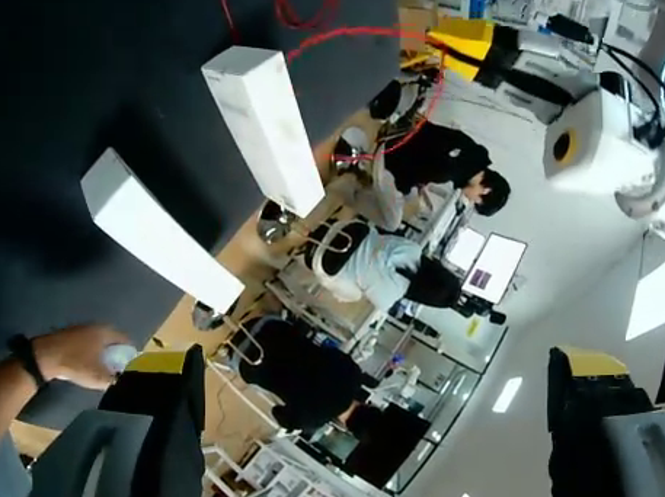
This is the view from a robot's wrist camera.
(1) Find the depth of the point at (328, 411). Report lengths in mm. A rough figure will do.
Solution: 1283
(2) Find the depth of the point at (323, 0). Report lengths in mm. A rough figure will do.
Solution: 402
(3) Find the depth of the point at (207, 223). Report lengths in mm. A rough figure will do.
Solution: 496
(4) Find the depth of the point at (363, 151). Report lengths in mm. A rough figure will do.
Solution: 2191
